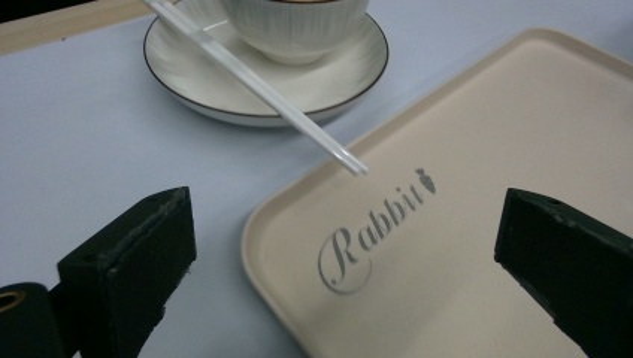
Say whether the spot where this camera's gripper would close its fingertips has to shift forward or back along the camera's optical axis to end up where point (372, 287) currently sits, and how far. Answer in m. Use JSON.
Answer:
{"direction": "forward", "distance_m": 0.060}

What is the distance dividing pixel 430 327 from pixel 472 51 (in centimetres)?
27.4

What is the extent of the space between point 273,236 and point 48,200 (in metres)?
0.136

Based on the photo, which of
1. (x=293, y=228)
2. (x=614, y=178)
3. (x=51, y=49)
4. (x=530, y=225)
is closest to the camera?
(x=530, y=225)

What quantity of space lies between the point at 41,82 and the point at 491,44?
40.5cm

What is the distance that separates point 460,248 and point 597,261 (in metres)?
0.130

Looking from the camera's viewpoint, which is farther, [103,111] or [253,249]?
[103,111]

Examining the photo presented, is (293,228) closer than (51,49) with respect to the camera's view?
Yes

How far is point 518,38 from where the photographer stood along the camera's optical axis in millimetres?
318

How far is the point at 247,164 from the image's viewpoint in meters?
0.216

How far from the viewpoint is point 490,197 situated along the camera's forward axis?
0.701 ft

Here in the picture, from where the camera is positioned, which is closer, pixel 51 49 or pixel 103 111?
pixel 103 111

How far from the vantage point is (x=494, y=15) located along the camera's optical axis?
0.369 metres

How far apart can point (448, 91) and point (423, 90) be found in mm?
21

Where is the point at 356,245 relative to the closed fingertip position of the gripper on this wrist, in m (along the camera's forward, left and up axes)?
(0.074, -0.013, -0.031)

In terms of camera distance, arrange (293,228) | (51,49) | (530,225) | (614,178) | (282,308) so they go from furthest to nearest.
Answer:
(51,49), (614,178), (293,228), (282,308), (530,225)

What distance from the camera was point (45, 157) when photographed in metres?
0.207

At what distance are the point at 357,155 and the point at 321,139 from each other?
38mm

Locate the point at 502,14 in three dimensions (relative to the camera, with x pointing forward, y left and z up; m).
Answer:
(0.372, -0.215, 0.191)

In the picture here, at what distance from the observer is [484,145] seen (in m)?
0.241

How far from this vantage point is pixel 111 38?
0.921 ft

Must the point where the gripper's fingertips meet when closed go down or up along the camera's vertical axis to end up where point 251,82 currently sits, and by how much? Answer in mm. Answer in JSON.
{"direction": "up", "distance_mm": 70}

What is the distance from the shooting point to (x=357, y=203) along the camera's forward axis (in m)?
0.204

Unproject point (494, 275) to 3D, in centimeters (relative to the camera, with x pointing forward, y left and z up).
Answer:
(18.3, -10.1, -5.4)

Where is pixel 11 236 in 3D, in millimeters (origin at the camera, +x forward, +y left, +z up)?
(177, 168, -31)

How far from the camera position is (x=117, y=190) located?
0.198 m

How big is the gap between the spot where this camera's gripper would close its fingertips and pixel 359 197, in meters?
0.094
